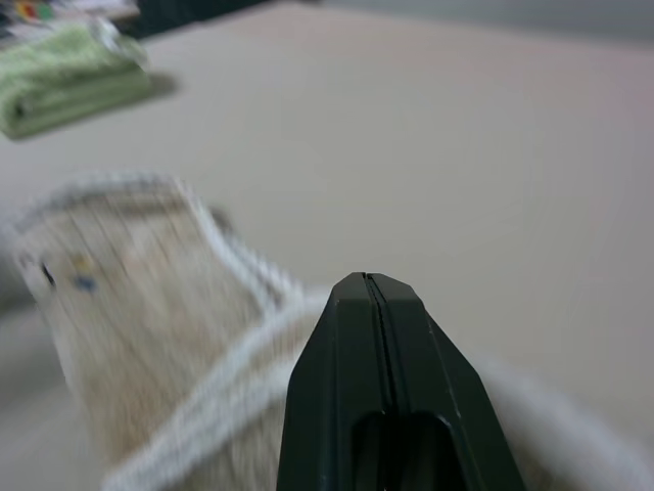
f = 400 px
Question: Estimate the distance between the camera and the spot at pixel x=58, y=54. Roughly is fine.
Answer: 46 cm

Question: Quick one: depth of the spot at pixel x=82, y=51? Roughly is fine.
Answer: 46 cm

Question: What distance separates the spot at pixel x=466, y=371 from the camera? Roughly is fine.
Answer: 6 cm

